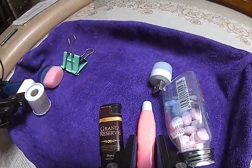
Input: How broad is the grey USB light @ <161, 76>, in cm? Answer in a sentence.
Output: The width across the grey USB light @ <161, 76> works out to 2.3 cm.
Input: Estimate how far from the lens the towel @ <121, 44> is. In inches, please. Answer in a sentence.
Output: In camera coordinates, the towel @ <121, 44> has a depth of 7.8 in.
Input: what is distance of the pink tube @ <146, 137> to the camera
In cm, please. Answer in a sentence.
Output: The z-distance from the camera to the pink tube @ <146, 137> is 11.6 cm.
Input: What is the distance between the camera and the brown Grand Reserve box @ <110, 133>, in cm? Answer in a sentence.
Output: Looking through the camera, the brown Grand Reserve box @ <110, 133> is about 12.3 cm away.
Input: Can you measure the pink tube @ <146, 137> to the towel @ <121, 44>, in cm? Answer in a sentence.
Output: The towel @ <121, 44> lies at a distance from the pink tube @ <146, 137> of about 15.1 cm.
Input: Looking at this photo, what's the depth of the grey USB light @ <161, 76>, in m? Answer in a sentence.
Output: From the viewpoint of this photo, the grey USB light @ <161, 76> is 0.139 m away.
